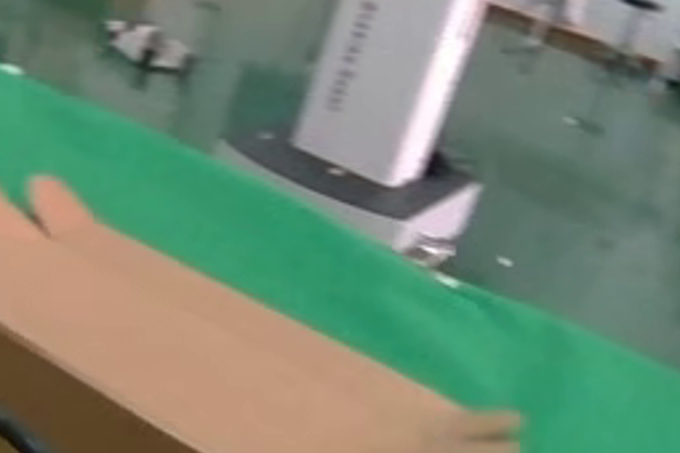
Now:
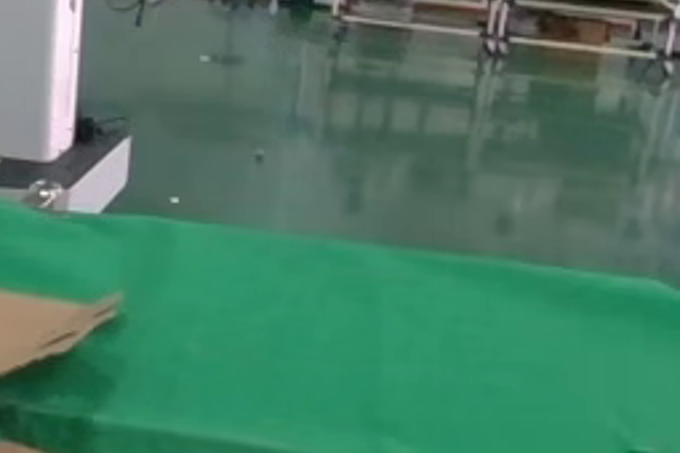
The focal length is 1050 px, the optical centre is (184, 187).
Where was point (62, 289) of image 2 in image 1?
[440, 379]
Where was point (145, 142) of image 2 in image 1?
[492, 193]
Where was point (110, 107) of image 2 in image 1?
[460, 146]
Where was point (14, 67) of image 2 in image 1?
[382, 83]
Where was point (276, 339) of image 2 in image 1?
out of view
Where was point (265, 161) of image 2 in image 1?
[610, 248]
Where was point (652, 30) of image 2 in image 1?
out of view
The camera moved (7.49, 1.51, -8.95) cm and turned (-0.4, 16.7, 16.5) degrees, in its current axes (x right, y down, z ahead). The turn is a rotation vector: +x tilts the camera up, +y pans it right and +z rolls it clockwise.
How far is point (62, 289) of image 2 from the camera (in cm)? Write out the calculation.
Same point in image 1: (440, 379)
Lens distortion: small
Without the rotation = (440, 379) rotated by (0.4, -16.7, -16.5) degrees = (174, 330)
Disparity in x = 174 - 62 = 112 px
Pixels from centre = 174 - 184 = -10 px
Depth = (focal length * move right - pixels from centre * move ahead) / disparity = (1050 * 7.49 - (-10) * (-8.95)) / 112 = (7864.5 - 89.5) / 112 = 7775 / 112 = 69.4 cm
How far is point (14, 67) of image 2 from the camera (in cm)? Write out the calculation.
Same point in image 1: (382, 83)
Lens distortion: small
Without the rotation = (382, 83) rotated by (0.4, -16.7, -16.5) degrees = (39, 69)
Disparity in x = 39 - 14 = 25 px
Pixels from centre = 39 - 184 = -145 px
Depth = (focal length * move right - pixels from centre * move ahead) / disparity = (1050 * 7.49 - (-145) * (-8.95)) / 25 = (7864.5 - 1297.75) / 25 = 6566.75 / 25 = 262.7 cm
